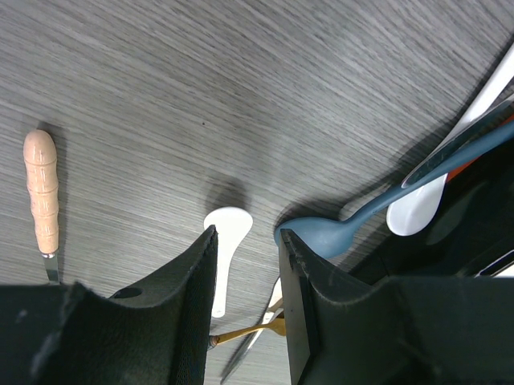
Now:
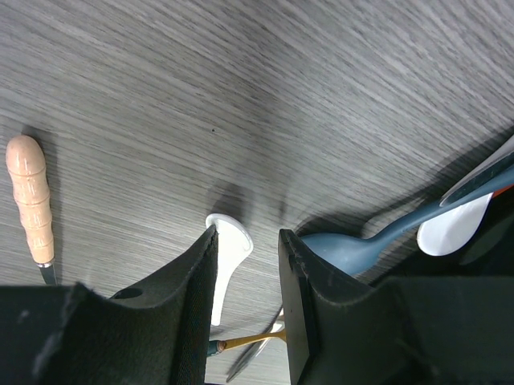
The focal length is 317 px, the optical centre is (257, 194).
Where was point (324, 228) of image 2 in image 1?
[305, 215]
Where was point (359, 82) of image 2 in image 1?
[324, 79]
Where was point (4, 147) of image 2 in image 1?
[21, 142]
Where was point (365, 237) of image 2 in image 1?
[340, 220]
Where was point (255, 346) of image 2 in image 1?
[248, 342]
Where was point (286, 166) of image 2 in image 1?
[267, 155]
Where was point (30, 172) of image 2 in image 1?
[44, 162]
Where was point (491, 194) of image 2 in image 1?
[446, 175]
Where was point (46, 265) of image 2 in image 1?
[51, 255]
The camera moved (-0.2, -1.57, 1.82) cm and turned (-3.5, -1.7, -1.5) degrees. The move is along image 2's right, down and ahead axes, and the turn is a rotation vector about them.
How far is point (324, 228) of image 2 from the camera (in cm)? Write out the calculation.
Same point in image 1: (305, 215)
Lens distortion: small
Without the rotation = (305, 215) rotated by (3.5, 1.7, 1.5) degrees = (314, 197)
Parallax in y = 197 − 228 = -31 px
Pixels from centre = 197 − 194 = 3 px
Depth = (focal length × move down − pixels from centre × move ahead) / parallax = (317 × (-1.57) − 3 × 1.82) / (-31) = (-497.69 − 5.46) / (-31) = -503.15 / (-31) = 16.2 cm
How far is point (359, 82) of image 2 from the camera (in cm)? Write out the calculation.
Same point in image 1: (324, 79)
Lens distortion: small
Without the rotation = (324, 79) rotated by (3.5, 1.7, 1.5) degrees = (339, 58)
Parallax in y = 58 − 82 = -24 px
Pixels from centre = 58 − 194 = -136 px
Depth = (focal length × move down − pixels from centre × move ahead) / parallax = (317 × (-1.57) − (-136) × 1.82) / (-24) = (-497.69 − (-247.52)) / (-24) = -250.17 / (-24) = 10.4 cm
